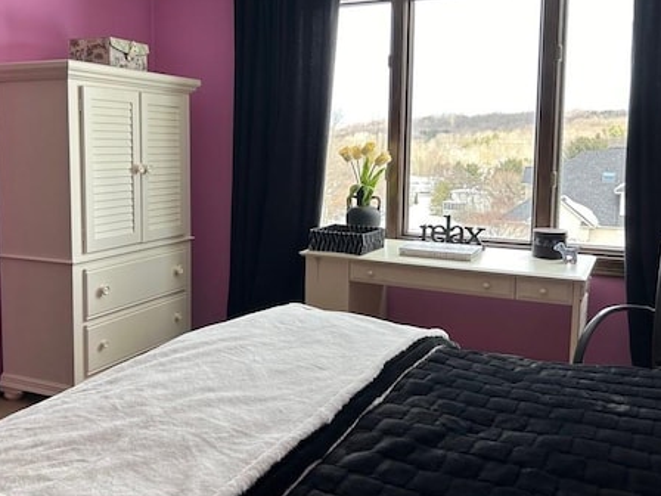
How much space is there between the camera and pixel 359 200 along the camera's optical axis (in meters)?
3.56

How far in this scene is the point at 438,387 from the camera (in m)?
1.65

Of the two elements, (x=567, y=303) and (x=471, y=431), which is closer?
(x=471, y=431)

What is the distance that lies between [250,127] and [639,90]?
1.96m

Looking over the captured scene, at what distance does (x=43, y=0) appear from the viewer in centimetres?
342

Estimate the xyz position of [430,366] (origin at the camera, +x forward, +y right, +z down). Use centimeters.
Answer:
(180, 25, 30)

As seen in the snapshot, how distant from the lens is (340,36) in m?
3.85

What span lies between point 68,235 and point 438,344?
1.89 m

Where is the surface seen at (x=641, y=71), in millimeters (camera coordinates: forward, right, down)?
(3087, 1352, -774)

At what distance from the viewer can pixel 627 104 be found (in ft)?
10.8

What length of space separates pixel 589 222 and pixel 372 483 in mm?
2619

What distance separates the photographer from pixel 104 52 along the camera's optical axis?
3295 millimetres

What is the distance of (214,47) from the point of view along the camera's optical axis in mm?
4032

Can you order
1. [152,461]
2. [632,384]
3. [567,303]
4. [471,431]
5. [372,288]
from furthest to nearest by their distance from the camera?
[372,288] > [567,303] > [632,384] > [471,431] > [152,461]

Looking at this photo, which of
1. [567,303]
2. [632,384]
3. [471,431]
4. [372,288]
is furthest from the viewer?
[372,288]

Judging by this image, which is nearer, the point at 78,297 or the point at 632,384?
the point at 632,384

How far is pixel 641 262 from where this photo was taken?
318cm

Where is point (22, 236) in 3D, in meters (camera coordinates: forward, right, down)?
(3.23, -1.48, -0.05)

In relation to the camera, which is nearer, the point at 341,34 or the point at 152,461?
the point at 152,461

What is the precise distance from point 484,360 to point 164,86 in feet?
8.02

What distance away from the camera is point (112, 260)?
3371 mm

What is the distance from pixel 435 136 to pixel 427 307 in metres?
0.91

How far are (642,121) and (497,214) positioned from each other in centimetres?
83
